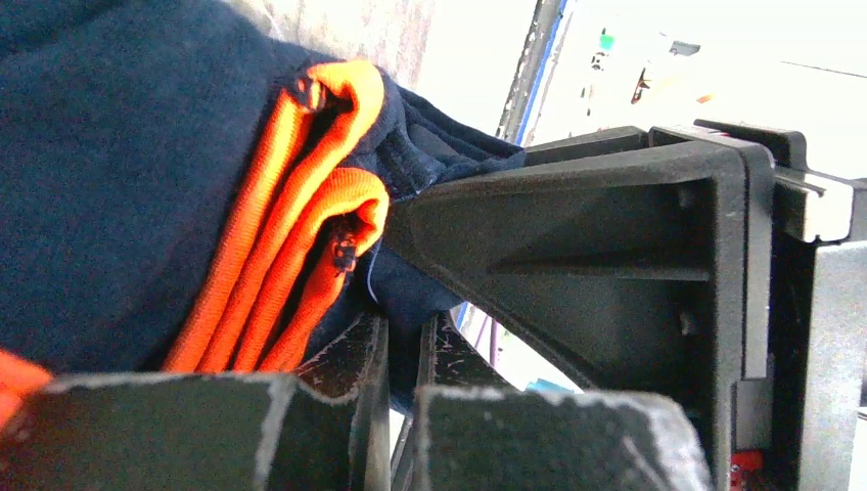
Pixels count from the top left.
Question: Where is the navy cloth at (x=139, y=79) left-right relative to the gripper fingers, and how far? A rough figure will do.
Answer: Left by 3 centimeters

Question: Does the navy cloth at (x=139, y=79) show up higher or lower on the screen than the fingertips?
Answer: Higher

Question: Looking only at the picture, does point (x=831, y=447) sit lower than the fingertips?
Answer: Yes

